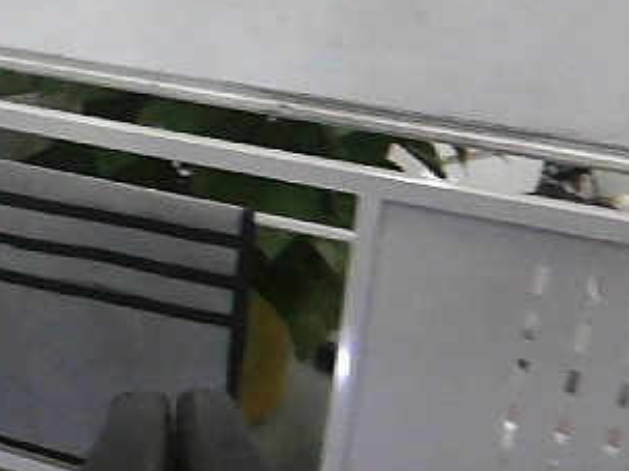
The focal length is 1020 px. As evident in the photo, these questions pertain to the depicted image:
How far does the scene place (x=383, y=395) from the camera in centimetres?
90.4

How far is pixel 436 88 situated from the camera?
788 mm

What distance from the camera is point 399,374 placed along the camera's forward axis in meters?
0.89

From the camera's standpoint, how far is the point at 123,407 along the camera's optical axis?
0.11 meters

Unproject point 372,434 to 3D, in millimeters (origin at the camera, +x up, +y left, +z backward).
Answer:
(-175, -49, -921)

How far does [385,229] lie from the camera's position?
0.84 meters

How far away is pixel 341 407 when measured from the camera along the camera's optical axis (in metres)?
0.92

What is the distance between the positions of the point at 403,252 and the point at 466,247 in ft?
0.16

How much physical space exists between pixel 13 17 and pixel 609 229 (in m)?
0.50

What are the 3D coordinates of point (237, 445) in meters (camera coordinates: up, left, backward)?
(-0.021, 0.008, -0.101)

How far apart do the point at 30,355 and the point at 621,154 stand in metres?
0.55

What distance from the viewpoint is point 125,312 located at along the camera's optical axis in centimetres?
90.9

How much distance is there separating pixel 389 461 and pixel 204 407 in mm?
839

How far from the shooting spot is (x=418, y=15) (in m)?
0.77

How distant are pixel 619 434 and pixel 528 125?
0.26 m

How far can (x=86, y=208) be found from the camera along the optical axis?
2.894 feet

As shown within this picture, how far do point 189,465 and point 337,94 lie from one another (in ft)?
2.37

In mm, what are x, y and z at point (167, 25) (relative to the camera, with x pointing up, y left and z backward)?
(169, 118, -816)
